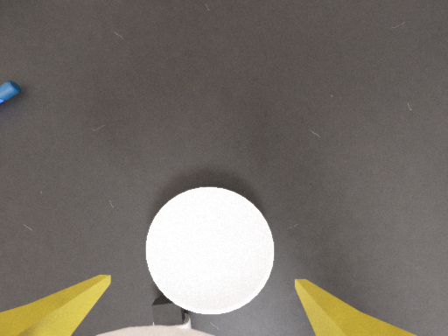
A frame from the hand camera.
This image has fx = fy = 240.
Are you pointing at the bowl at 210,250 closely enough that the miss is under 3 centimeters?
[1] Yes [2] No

[1] Yes

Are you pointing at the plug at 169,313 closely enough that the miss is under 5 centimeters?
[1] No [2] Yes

[1] No

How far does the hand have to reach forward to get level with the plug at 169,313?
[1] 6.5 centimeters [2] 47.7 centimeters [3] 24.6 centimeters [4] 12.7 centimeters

[1] 6.5 centimeters

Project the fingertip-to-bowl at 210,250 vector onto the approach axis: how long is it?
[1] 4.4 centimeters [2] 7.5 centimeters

[2] 7.5 centimeters

